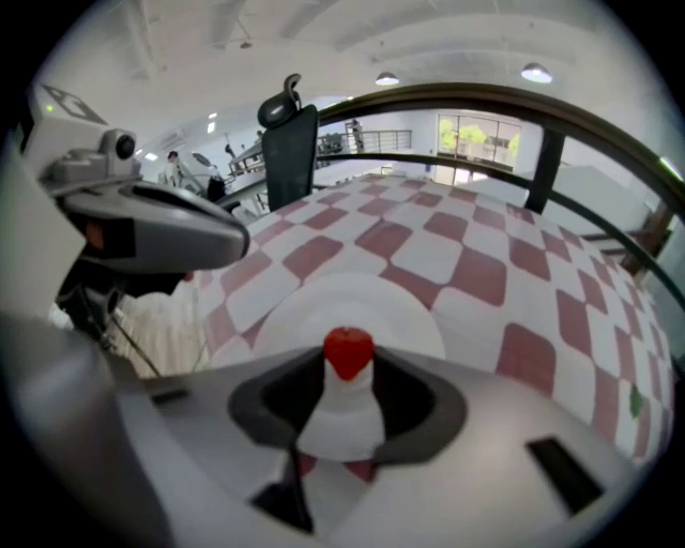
distance from camera to the white plate near <365, 299> ... 0.154 m
the surface at <200, 294> depth value ... 0.199 m
the surface at <389, 276> z-depth ... 0.179 m
farther one between the surface at <378, 212> and the small red strawberry near <349, 351> ... The surface at <378, 212>
the surface at <292, 282> or the surface at <444, 284> farther away ... The surface at <292, 282>
